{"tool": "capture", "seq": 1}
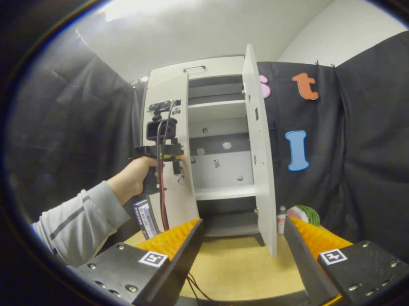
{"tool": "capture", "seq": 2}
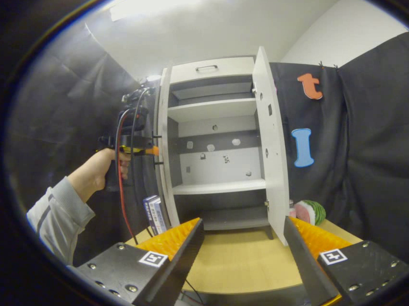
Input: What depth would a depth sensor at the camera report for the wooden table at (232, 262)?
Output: The range from the camera to the wooden table at (232, 262) is 49.5 centimetres.
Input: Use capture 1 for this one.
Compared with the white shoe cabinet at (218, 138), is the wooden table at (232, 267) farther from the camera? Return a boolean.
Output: False
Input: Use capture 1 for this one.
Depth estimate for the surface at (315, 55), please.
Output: The depth of the surface at (315, 55) is 90.3 centimetres.
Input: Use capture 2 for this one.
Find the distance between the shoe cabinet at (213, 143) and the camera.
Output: The depth of the shoe cabinet at (213, 143) is 97.1 centimetres.
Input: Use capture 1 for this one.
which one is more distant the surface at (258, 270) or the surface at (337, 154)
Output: Of the surface at (258, 270) and the surface at (337, 154), the one farther from the camera is the surface at (337, 154).
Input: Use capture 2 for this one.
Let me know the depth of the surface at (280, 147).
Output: The surface at (280, 147) lies at roughly 39.1 centimetres from the camera.
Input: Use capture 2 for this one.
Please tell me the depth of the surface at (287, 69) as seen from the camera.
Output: The camera sees the surface at (287, 69) at a depth of 91.7 centimetres.
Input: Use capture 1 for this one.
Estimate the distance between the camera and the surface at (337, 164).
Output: In camera coordinates, the surface at (337, 164) has a depth of 79.6 centimetres.
